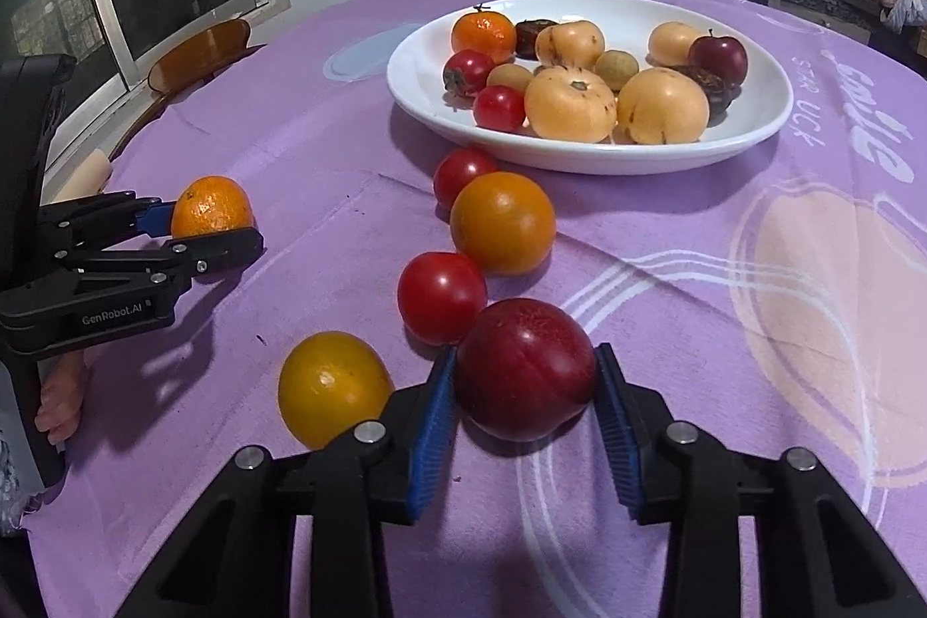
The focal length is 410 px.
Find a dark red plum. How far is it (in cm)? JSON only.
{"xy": [524, 369], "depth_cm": 9.8}
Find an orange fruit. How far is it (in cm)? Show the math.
Pixel: (502, 223)
Edges: (461, 189), (547, 257)
Size in the image = √((547 - 461)² + (257 - 189)²) = 110 px
Actual size ≈ 3.9 cm
Distance from the camera = focal length × actual size / size in the image = 410 × 3.9 / 110 = 14.5 cm
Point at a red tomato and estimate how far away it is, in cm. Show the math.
Pixel: (442, 297)
Edges: (413, 336), (466, 255)
Size in the image = √((466 - 413)² + (336 - 255)²) = 97 px
Actual size ≈ 3.1 cm
Distance from the camera = focal length × actual size / size in the image = 410 × 3.1 / 97 = 13.1 cm
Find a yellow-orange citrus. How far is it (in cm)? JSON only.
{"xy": [335, 389], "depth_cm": 9.9}
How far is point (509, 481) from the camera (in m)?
0.109
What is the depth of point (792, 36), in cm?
36.5
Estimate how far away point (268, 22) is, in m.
1.003
